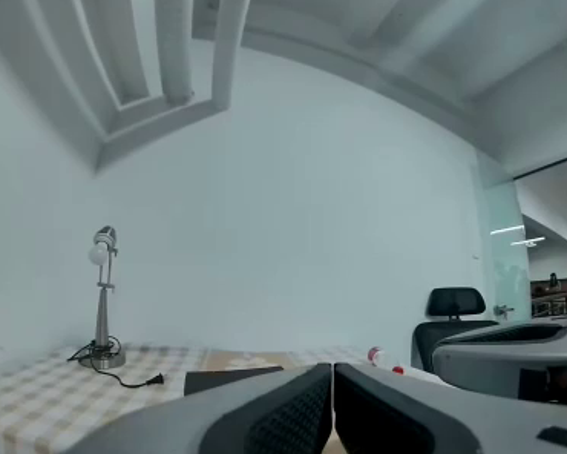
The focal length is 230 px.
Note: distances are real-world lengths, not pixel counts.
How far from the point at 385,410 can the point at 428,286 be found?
142.5 centimetres

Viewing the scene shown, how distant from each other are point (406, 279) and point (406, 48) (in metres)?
2.320

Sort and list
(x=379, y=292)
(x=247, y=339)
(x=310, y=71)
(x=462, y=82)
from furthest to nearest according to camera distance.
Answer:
(x=462, y=82) → (x=310, y=71) → (x=379, y=292) → (x=247, y=339)

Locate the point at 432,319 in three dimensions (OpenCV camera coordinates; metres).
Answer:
(0.884, 0.554, 1.127)

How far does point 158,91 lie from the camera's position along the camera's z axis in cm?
107.6

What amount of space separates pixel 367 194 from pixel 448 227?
2.297 ft

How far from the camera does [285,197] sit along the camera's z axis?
3.587 feet

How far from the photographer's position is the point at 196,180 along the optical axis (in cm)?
101.5

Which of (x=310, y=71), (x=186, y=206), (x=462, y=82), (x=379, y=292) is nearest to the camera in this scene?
(x=186, y=206)

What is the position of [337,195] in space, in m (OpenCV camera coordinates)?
(0.276, -0.166, 1.165)

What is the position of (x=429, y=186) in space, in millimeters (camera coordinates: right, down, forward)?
(983, -301, 1373)

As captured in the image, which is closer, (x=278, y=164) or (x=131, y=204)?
(x=131, y=204)

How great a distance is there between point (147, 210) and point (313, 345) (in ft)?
3.009

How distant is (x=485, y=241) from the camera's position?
1417 millimetres

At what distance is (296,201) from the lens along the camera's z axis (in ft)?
3.609

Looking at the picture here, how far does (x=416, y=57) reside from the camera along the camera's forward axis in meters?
1.926

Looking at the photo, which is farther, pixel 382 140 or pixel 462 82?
pixel 462 82

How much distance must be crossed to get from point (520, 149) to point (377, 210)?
7.462 ft

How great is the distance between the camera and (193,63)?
1164 millimetres

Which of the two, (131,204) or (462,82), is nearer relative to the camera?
(131,204)

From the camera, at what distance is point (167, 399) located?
0.442m

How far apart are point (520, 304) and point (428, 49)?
2737mm

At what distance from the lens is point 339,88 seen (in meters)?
1.375
